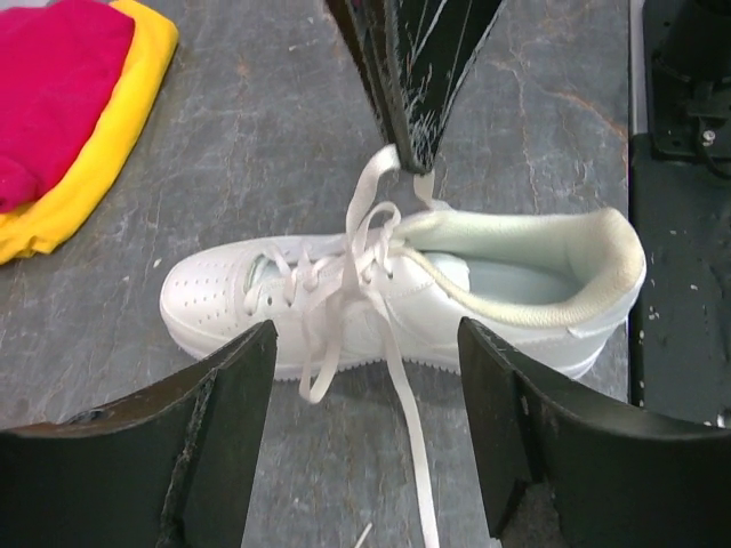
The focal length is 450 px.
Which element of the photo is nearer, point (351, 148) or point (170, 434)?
point (170, 434)

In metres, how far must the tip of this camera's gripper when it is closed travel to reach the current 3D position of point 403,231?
0.08

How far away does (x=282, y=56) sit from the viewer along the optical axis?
18.20 inches

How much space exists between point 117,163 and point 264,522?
0.34 m

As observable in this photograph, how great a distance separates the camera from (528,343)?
0.21 metres

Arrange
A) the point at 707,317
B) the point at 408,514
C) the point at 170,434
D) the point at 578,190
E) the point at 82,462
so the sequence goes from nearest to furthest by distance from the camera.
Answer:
the point at 82,462 → the point at 170,434 → the point at 408,514 → the point at 707,317 → the point at 578,190

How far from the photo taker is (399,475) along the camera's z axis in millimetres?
265

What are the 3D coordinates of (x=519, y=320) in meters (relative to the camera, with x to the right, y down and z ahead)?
(0.067, 0.020, 0.203)

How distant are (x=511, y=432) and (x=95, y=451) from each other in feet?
0.25

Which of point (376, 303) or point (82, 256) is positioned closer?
point (376, 303)

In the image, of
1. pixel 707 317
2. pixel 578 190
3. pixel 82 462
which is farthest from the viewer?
pixel 578 190

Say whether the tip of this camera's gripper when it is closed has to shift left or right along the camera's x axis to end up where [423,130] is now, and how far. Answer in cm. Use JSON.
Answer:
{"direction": "right", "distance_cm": 1.9}

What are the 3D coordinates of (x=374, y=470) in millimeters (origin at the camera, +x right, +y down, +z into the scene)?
(1, 117, 268)

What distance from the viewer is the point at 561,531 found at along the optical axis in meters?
0.07

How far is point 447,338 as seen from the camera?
21.7cm

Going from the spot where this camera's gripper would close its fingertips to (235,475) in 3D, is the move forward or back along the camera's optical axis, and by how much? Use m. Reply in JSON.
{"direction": "back", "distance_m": 0.043}

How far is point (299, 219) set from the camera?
0.36 meters

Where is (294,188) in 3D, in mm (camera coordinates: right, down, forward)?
(-66, -73, 377)

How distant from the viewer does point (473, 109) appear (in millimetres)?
391

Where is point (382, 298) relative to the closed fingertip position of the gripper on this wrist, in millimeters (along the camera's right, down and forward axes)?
(6, -8, 61)

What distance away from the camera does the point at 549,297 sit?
263mm

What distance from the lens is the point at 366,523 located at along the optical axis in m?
0.26

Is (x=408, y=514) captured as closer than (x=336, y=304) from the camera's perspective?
No

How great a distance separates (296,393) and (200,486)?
21.6 centimetres

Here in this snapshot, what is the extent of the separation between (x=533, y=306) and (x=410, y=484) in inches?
5.23

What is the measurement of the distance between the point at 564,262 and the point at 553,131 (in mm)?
181

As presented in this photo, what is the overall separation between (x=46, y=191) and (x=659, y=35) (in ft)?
1.80
